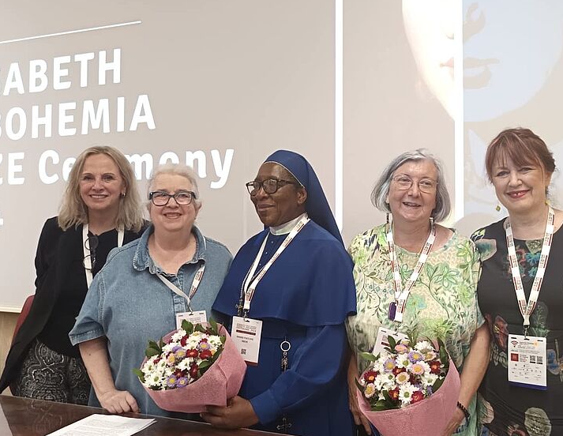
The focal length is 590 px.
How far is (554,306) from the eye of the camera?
2.10m

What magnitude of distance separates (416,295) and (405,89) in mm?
1226

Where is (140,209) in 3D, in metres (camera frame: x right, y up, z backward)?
(-0.71, 0.04, -2.97)

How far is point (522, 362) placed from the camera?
2.12m

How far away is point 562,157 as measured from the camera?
8.66 ft

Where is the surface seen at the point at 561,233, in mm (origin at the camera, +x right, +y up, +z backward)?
(1034, -57, -2147)

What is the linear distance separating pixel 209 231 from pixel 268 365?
1.41m

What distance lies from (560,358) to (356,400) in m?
0.75

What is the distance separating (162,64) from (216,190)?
2.92 ft

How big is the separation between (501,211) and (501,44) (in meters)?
0.80

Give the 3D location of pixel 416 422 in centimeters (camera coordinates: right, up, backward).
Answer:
(41, -62, -180)

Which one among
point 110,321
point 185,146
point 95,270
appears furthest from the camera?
point 185,146

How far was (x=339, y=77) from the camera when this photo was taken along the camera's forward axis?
3104 mm

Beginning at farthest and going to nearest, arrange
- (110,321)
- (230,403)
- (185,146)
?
1. (185,146)
2. (110,321)
3. (230,403)

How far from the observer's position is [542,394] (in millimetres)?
2106

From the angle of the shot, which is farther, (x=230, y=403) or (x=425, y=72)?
(x=425, y=72)

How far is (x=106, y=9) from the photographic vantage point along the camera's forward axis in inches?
150

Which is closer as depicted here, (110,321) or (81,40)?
(110,321)

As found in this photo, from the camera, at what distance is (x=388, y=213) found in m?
2.48

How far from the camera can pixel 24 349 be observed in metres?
2.73

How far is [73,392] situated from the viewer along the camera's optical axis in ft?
9.06

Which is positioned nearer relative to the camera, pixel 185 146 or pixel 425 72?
pixel 425 72

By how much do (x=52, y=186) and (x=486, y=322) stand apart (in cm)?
295
